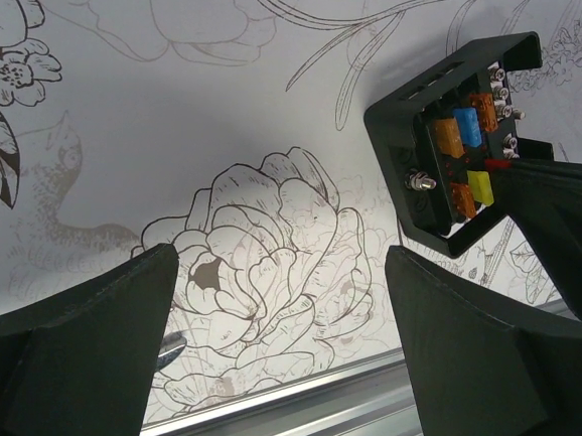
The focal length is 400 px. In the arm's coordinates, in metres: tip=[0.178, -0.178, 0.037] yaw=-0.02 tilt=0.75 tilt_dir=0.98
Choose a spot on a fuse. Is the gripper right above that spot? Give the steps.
Fuse: pixel (448, 135)
Going straight down, the gripper lands at: (236, 226)
Gap right in the image ~ 0.094 m
Gap up in the image ~ 0.040 m
Image right, in the arm's axes = (cos(yaw), sin(yaw)) = (cos(-0.02), sin(-0.02)) = (1.000, -0.020)
Image up, in the arm's axes = (-sin(yaw), cos(yaw)) = (0.020, 1.000)
Move = gap right * image right + gap up * image up = 0.094 * (1.000, -0.020) + 0.040 * (0.020, 1.000) = (0.095, 0.038) m
Target = tip + move = (0.178, -0.178) + (0.095, 0.038) = (0.273, -0.140) m
Distance to move = sqrt(0.095**2 + 0.038**2) = 0.102 m
Lined up (within 0.02 m)? 0.102 >= 0.02, so no
